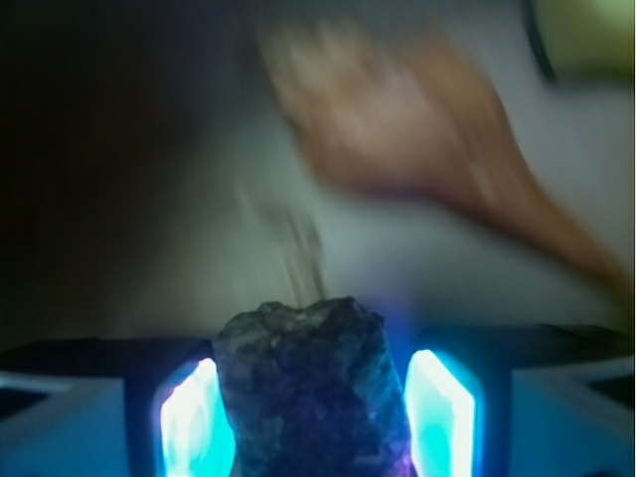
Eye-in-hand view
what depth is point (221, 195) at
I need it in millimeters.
Approximately 78 mm
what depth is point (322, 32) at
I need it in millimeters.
Approximately 70 mm
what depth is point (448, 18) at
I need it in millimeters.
Approximately 70 mm
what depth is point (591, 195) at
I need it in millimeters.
Approximately 64 mm
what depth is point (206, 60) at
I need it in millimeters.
Approximately 70 mm
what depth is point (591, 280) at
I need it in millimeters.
Approximately 63 mm
